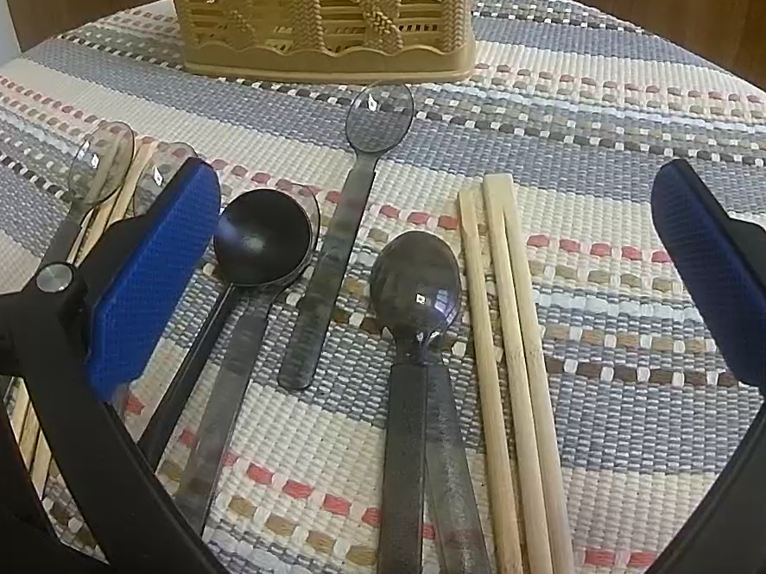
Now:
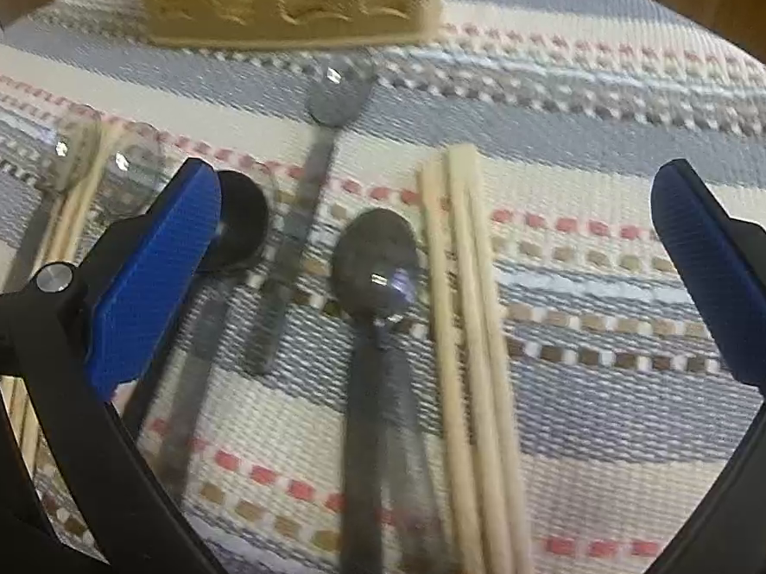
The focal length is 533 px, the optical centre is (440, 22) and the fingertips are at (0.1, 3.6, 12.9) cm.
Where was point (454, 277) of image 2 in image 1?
[493, 298]
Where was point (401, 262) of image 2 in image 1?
[441, 284]
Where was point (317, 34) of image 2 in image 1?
[354, 67]
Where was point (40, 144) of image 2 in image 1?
[69, 159]
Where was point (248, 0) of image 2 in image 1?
[287, 31]
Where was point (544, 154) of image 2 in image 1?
[577, 185]
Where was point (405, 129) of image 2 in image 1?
[442, 159]
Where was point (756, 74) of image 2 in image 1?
out of view
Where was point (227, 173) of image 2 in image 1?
[264, 195]
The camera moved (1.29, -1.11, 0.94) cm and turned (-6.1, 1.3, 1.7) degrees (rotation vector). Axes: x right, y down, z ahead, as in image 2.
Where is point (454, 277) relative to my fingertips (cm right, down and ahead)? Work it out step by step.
Match in image 1: (493, 298)
Lens distortion: too large to triangulate
Depth by eye ≈ 18.0 cm
Right of the camera ≈ 0.5 cm
Down from the camera ≈ 9.4 cm
From the fingertips = (right, down, depth) − fingertips = (0.5, 9.4, 18.0) − (0.1, 3.6, 12.9) = (0.4, 5.8, 5.1) cm
Would closing now pinch that exact spot? no
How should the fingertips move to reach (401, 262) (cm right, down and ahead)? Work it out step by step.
Match in image 1: (441, 284)
Lens distortion: too large to triangulate
Depth by eye ≈ 18.3 cm
Right of the camera ≈ -1.4 cm
Down from the camera ≈ 8.9 cm
From the fingertips = (right, down, depth) − fingertips = (-1.4, 8.9, 18.3) − (0.1, 3.6, 12.9) = (-1.5, 5.3, 5.4) cm
Would closing now pinch that exact spot? no
